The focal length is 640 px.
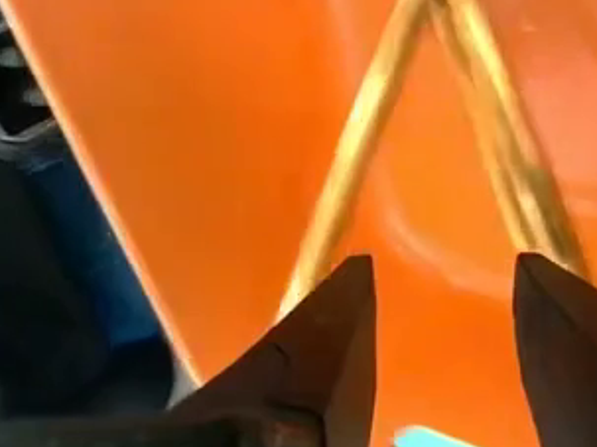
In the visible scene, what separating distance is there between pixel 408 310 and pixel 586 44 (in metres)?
0.10

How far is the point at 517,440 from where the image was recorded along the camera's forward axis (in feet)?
0.54

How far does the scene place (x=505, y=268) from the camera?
0.18 meters

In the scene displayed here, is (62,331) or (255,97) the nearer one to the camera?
(255,97)

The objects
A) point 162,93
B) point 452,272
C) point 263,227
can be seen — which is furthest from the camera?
point 452,272

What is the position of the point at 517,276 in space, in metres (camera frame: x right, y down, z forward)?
(0.038, 0.009, 0.106)

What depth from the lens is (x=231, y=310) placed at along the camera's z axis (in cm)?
17.3

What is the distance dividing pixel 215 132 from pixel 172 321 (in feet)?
0.16

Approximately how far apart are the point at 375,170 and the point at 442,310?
0.158 feet

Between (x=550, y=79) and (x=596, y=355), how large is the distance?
0.293ft

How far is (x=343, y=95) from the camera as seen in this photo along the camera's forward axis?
7.08 inches

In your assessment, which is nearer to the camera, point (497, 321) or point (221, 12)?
point (221, 12)

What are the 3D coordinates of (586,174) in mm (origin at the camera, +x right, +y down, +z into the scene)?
(71, -12, 149)

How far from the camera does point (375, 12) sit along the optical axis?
163 mm

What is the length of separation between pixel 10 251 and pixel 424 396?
1.516 ft

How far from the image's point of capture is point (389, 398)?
18.5 cm

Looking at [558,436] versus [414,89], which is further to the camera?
[414,89]

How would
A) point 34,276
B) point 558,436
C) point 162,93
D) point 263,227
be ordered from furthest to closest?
point 34,276
point 263,227
point 162,93
point 558,436

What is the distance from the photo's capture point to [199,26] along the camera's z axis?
149 millimetres

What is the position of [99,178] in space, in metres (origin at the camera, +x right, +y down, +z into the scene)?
(-0.042, -0.010, 0.144)

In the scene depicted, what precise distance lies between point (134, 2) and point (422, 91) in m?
0.07

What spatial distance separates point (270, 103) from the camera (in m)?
0.17

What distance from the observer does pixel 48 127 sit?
260mm
